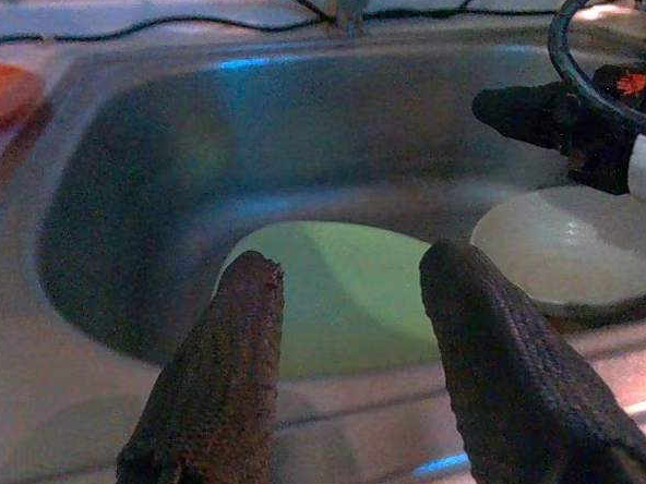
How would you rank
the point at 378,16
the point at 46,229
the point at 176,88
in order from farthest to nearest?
the point at 378,16, the point at 176,88, the point at 46,229

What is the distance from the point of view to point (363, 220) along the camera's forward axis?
492mm

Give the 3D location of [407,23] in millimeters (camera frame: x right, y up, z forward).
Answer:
(95, 246, 491)

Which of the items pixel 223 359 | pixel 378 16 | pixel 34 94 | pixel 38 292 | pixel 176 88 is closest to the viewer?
pixel 223 359

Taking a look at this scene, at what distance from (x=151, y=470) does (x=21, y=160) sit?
244 mm

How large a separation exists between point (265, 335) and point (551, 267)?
1.380ft

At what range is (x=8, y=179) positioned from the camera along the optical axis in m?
0.223

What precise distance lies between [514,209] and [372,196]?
0.500 feet

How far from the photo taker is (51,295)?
16.9cm

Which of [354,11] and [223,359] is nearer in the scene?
[223,359]

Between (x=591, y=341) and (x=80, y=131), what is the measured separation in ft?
0.967

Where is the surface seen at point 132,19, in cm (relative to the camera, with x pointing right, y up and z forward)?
(-19.0, 22.3, 43.3)

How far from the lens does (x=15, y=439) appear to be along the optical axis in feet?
0.368

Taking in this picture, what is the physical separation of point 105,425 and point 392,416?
0.249 ft

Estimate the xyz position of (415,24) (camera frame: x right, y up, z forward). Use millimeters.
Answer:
(104, 245, 491)

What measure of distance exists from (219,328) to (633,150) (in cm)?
22.0

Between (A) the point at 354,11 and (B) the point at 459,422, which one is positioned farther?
(A) the point at 354,11

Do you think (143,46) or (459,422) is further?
(143,46)

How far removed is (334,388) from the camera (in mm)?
123

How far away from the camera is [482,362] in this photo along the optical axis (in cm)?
7.2

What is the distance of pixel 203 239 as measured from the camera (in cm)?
43.6

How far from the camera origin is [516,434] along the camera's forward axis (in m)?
0.063

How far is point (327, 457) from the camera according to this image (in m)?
0.107
